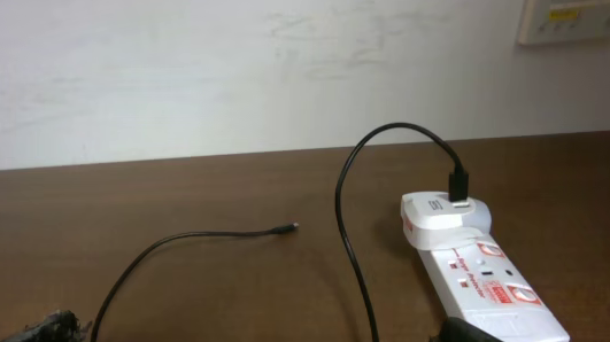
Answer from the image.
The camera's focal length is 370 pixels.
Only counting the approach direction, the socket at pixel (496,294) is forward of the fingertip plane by 15.8 cm.
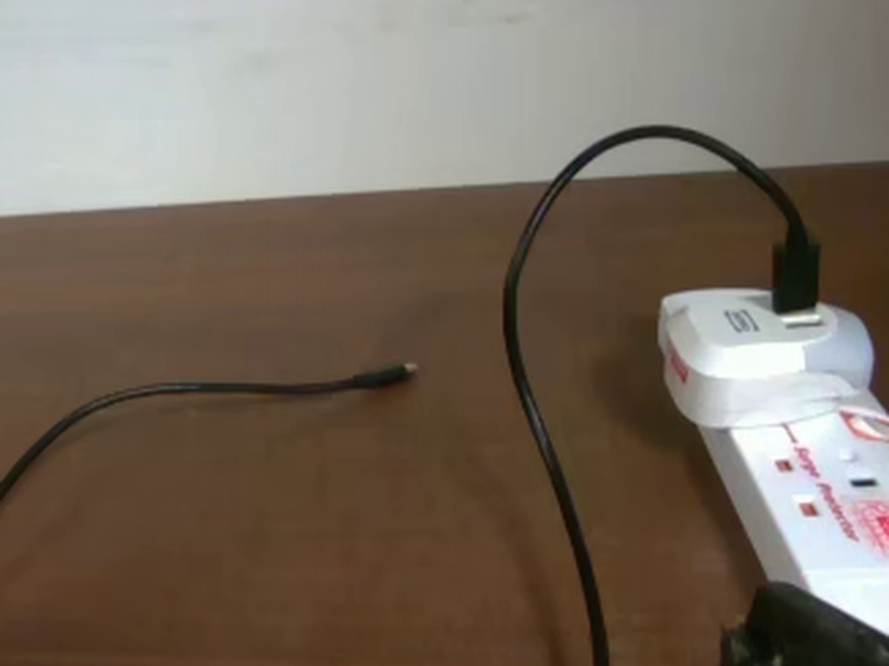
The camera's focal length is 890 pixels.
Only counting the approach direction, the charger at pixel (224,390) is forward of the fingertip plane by 30.6 cm.
